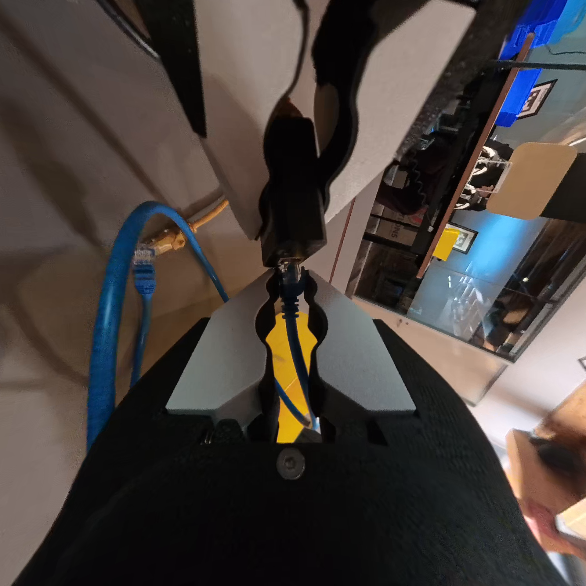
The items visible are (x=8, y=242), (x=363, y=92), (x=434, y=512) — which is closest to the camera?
(x=434, y=512)

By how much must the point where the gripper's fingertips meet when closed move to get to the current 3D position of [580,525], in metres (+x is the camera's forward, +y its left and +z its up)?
(2.232, -2.788, -2.268)

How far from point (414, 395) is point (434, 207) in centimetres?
175.4

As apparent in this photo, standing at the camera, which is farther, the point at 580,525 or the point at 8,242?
the point at 580,525

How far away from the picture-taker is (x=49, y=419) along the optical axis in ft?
0.550

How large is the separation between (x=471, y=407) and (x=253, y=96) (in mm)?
5103

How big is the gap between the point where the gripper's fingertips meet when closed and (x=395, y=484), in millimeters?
119

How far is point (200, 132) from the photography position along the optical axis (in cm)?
7.5

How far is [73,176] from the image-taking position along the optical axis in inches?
5.10

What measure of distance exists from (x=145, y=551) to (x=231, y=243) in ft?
0.769

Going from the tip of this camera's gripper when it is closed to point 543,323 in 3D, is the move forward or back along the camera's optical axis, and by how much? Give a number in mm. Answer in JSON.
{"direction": "forward", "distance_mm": 2946}

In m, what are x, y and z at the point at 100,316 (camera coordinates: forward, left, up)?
(0.071, 0.055, -0.007)

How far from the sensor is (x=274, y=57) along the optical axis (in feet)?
0.203

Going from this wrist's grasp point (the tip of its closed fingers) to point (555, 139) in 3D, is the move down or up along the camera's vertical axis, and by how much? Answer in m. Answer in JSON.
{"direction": "up", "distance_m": 1.631}

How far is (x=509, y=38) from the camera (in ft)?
4.112

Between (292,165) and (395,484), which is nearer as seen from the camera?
(395,484)

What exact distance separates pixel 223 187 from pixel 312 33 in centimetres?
23.2

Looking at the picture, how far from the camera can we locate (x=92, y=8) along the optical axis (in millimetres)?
113

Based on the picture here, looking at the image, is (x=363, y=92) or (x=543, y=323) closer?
(x=363, y=92)

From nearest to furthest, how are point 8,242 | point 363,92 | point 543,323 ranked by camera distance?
point 363,92 → point 8,242 → point 543,323

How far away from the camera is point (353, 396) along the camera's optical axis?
0.220 ft

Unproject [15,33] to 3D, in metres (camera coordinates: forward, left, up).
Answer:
(0.098, 0.111, 0.104)

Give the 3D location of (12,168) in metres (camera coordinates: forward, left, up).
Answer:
(0.111, 0.127, 0.056)

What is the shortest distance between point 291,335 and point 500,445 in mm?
5420

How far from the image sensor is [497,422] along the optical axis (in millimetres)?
3738

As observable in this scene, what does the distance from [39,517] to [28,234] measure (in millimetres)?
222

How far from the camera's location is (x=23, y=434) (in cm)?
15.7
